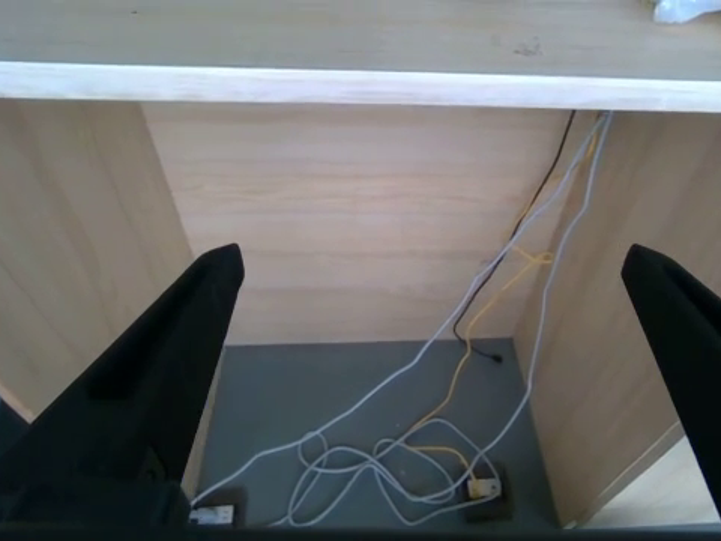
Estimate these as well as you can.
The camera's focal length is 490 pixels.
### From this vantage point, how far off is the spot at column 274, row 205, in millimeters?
980 millimeters.

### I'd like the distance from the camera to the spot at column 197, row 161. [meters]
0.906 meters.

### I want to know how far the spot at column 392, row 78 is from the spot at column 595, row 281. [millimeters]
759 millimeters.

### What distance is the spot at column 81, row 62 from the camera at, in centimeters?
23.4 centimeters.

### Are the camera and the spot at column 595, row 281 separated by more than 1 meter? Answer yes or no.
No.

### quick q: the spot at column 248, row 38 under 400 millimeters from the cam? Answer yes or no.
Yes.

